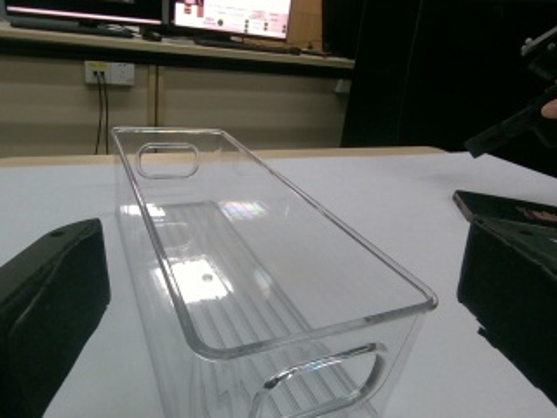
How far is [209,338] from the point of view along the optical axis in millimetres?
208

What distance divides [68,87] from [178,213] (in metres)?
1.211

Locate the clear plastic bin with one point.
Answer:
[260, 262]

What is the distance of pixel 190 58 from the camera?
1.241 metres

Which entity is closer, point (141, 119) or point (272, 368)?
point (272, 368)

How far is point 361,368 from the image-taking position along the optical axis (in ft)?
0.608

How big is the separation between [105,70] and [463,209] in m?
1.286

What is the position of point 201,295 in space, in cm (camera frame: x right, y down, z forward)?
(-5.0, 5.6, 24.0)

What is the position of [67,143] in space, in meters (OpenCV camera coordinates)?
(-0.784, -0.242, 1.326)

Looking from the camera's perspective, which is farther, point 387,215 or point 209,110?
point 209,110

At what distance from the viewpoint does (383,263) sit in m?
0.171

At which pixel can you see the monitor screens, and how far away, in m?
[228,16], 1.786 m

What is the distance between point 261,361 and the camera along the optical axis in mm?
116

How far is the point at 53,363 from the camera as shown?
6.5 centimetres

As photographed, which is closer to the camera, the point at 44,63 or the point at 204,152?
the point at 204,152

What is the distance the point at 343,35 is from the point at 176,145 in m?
2.203

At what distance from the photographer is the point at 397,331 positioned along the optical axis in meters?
0.144

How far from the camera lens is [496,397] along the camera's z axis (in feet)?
0.674

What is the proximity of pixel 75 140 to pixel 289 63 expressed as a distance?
836 mm
